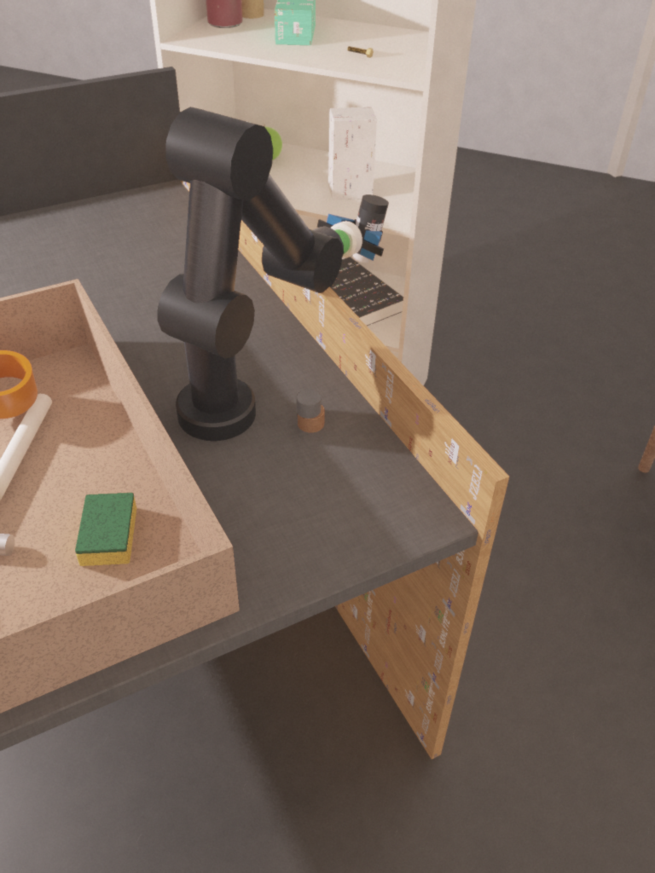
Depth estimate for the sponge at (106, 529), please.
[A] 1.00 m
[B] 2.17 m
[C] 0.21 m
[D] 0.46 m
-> [A]
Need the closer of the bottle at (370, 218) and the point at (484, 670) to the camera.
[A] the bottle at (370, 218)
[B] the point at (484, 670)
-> [A]
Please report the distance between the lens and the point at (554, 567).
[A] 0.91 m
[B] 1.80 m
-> [B]
